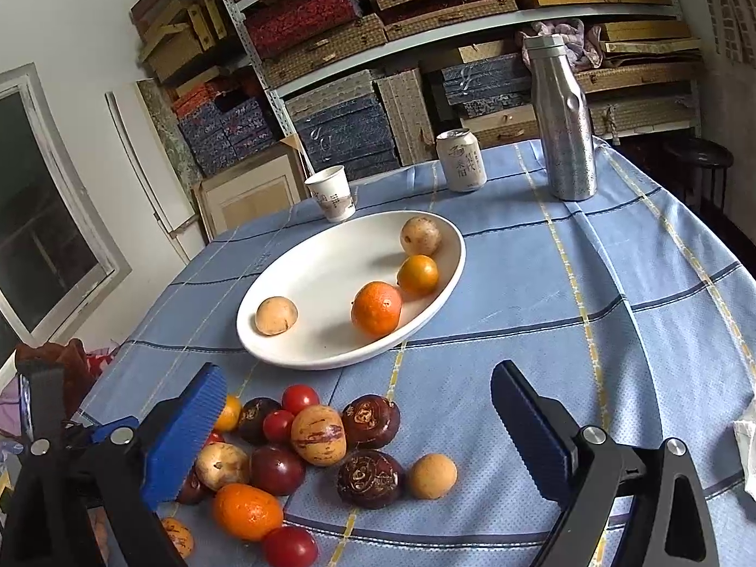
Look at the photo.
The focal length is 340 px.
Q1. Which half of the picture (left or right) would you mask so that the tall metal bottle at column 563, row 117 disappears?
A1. right

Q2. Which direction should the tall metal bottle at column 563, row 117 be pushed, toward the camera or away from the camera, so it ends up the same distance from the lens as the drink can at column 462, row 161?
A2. away from the camera

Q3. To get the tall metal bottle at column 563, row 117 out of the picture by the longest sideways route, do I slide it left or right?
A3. left

